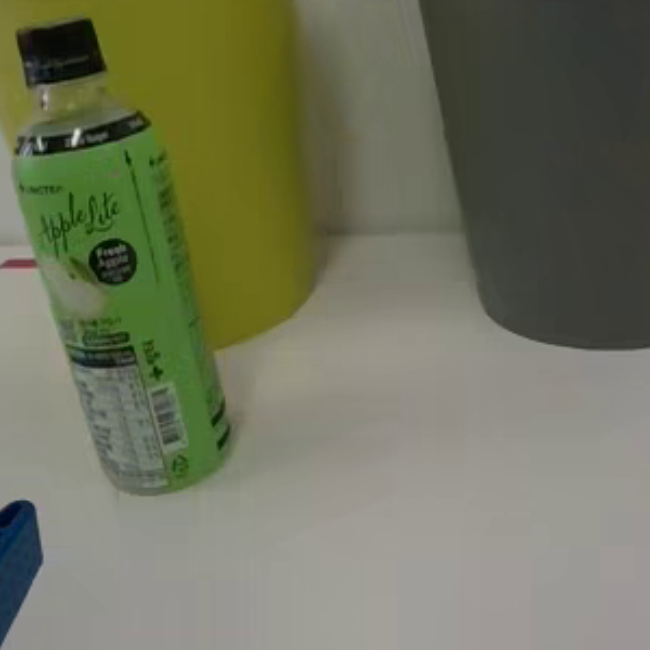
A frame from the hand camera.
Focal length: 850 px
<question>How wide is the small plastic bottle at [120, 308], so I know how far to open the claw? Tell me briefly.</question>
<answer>Just about 2.3 in.</answer>
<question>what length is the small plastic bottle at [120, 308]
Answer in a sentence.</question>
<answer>My estimate is 8.0 in.</answer>
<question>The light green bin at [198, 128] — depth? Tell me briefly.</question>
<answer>Close to 17.8 in.</answer>
